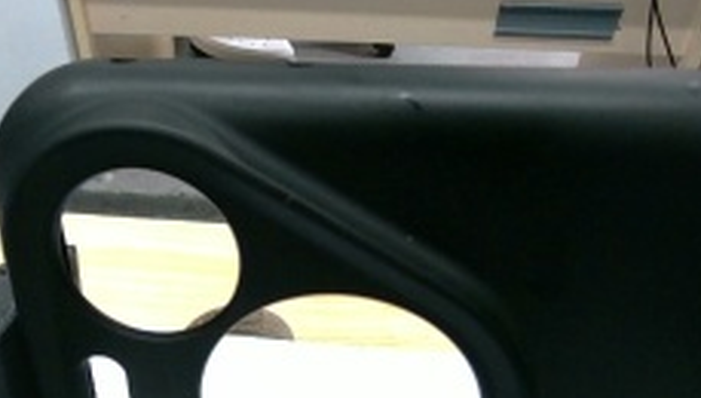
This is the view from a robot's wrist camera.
How far into the scene is pixel 445,194, counting from the camera in inches?
2.7

Pixel 445,194 and the phone case at 503,335: distance in inches?
0.7

Are the camera and the phone case at 503,335 separated by more than 2 inches?
Yes

Find which of pixel 59,114 and pixel 356,371 lies farther from the camera.
pixel 356,371

